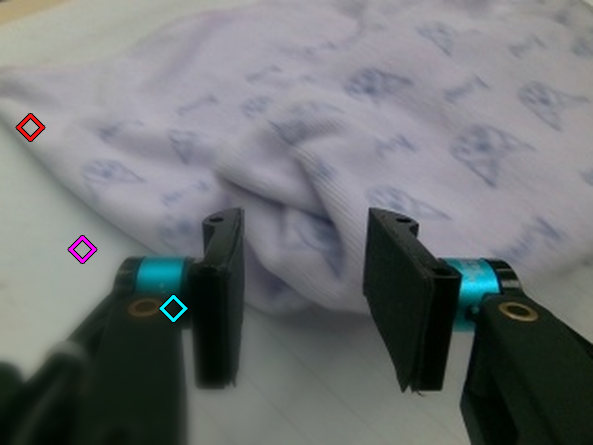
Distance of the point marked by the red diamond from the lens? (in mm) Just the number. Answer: 224
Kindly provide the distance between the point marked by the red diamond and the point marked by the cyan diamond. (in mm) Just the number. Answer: 217
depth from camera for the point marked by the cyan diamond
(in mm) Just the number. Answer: 70
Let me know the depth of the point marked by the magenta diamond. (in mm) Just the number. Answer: 182
